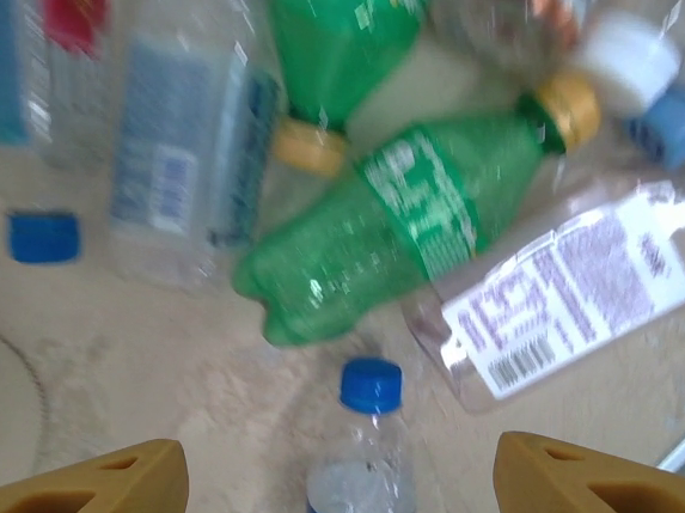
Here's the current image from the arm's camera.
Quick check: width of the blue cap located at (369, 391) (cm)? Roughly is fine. My estimate is 3cm.
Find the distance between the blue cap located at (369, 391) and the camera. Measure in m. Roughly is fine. 0.22m, roughly.
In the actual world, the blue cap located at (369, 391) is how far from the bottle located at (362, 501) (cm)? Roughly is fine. Best guess: 5cm.
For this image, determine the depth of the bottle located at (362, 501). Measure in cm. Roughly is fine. 22cm, roughly.
